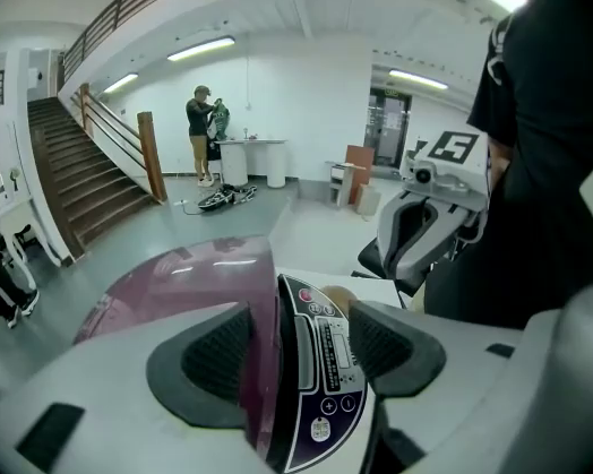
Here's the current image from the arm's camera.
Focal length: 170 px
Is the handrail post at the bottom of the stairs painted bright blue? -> No, the post at the bottom of the stairs is brown.
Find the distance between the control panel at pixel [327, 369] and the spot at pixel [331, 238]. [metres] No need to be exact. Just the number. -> 1.9
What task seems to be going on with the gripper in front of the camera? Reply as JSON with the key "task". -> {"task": "gripping or handling a kitchen appliance"}
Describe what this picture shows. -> A wide-angle view from a gripper shows its jaws around a rounded appliance with buttons, in a white-walled room with a staircase, a person standing by a far table, and another person in dark clothes close by on the right.
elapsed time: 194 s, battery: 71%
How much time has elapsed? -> The elapsed time is 194 seconds.
